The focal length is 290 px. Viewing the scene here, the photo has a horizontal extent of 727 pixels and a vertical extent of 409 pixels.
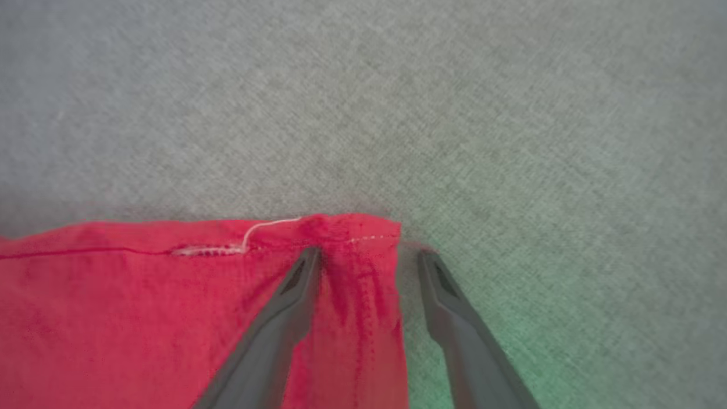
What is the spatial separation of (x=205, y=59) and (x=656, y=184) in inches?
7.34

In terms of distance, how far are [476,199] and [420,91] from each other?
1.86 inches

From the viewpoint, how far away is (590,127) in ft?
0.353

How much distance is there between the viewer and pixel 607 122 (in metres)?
0.107

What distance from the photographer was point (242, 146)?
118 millimetres

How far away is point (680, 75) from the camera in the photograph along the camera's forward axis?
0.107 metres

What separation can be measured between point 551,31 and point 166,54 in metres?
0.161

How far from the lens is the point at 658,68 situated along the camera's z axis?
10.8 cm

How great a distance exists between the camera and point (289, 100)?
0.387 feet

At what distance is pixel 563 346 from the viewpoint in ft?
0.333

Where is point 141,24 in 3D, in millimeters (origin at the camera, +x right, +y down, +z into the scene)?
(-100, -82, 127)

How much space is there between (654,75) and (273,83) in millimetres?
152

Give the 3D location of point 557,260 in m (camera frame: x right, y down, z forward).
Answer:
(0.071, 0.020, 0.104)

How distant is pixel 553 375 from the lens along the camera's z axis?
101 millimetres

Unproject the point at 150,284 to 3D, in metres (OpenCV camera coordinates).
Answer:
(-0.087, 0.033, 0.116)

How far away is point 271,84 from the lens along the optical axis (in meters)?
0.119

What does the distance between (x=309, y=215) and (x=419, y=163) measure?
48 mm

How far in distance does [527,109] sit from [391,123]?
0.052 metres
